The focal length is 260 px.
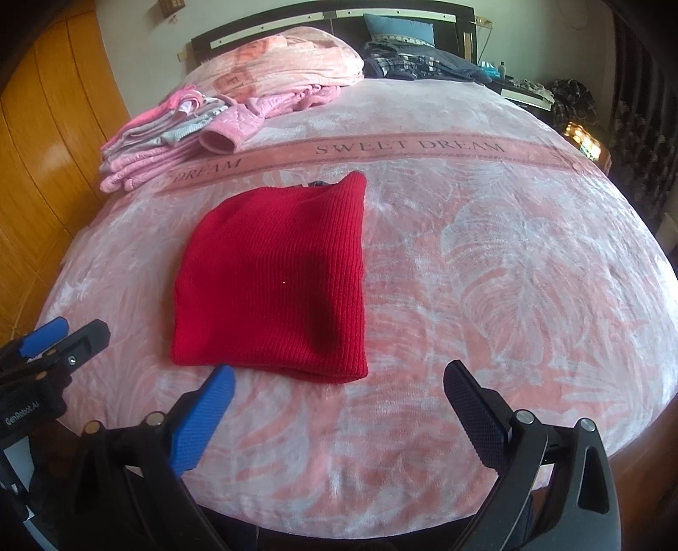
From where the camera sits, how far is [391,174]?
0.395m

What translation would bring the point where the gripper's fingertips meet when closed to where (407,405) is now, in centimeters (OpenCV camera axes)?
(5.6, 6.1, 6.7)

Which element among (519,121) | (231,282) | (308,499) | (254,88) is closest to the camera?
(308,499)

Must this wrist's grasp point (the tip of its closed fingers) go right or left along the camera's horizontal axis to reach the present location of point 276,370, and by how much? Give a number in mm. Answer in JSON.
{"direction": "left", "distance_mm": 59}

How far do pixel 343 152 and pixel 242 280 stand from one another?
0.349 meters

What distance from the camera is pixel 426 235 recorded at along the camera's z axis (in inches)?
11.98

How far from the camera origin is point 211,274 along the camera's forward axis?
257 mm

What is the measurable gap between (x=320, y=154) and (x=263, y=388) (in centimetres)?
43.5

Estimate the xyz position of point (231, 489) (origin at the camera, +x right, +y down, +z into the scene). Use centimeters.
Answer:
(-9.4, 17.6, 16.3)

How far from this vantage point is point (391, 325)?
24.3 centimetres

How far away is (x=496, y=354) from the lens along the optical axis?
0.206 m

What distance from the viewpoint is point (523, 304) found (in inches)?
9.03

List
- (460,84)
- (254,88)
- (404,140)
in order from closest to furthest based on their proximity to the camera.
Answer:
(404,140) → (254,88) → (460,84)

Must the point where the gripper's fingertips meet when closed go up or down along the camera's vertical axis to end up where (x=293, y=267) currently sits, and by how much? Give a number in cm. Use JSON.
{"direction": "up", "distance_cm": 5.6}

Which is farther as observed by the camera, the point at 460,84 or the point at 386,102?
the point at 460,84

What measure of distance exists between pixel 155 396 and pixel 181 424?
236mm

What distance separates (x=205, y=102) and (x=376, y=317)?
75.6 centimetres

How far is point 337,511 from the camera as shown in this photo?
147mm

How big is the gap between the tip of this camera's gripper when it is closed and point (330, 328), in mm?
85

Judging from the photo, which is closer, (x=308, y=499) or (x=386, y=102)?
(x=308, y=499)

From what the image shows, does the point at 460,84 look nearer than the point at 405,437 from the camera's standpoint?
No

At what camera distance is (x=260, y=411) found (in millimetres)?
209

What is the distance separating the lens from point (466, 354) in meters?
0.213

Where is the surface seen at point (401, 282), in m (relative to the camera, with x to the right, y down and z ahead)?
(0.067, -0.007, 0.270)

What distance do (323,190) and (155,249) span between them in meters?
0.310

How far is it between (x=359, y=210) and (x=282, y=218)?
0.288ft

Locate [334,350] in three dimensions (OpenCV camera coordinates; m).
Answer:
(-0.003, 0.050, 0.205)
